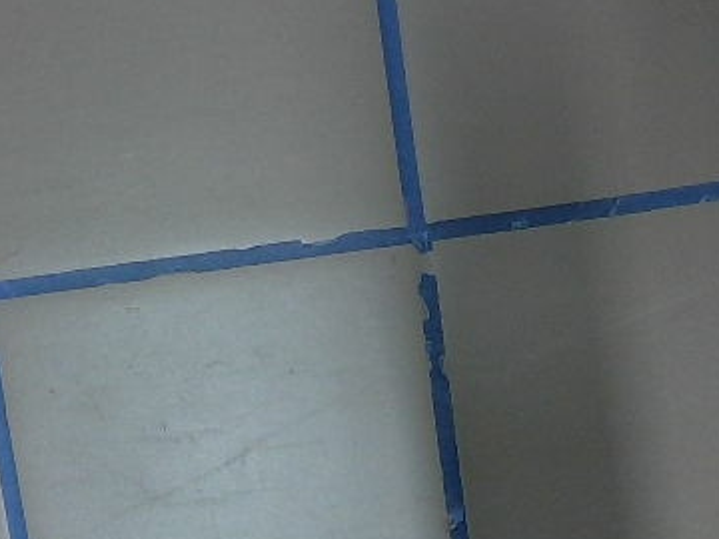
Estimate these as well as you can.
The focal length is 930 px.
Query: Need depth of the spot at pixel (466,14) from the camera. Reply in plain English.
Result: In this image, the depth of the spot at pixel (466,14) is roughly 486 millimetres.
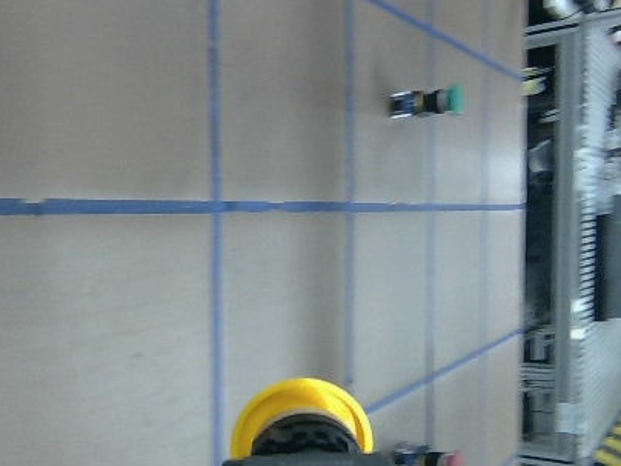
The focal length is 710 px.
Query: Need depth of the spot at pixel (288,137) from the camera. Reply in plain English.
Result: In this image, the depth of the spot at pixel (288,137) is roughly 699 millimetres.
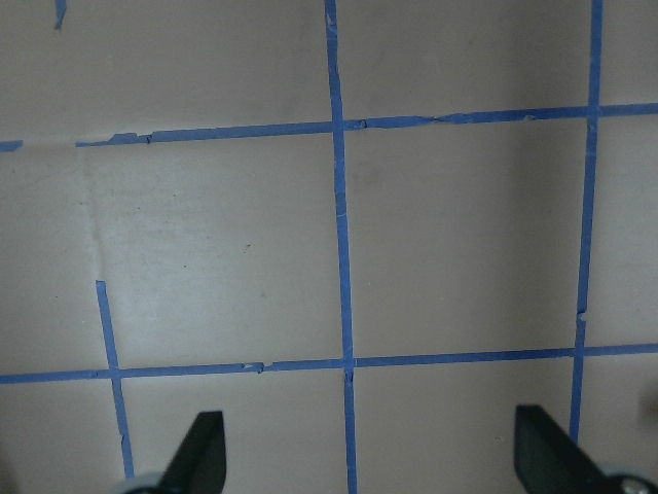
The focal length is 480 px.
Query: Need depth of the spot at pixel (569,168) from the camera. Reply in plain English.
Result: In this image, the depth of the spot at pixel (569,168) is roughly 455 millimetres.
